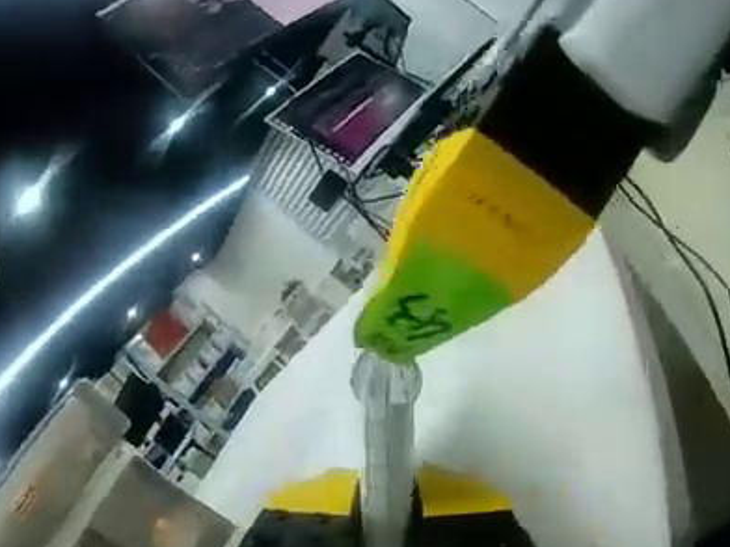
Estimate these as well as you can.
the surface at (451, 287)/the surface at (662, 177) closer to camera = The surface at (451, 287).
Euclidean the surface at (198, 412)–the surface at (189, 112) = 3.73 m.
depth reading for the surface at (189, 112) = 3.37 m.
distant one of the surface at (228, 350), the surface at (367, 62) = The surface at (228, 350).
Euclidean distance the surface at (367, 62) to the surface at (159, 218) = 4.03 m.
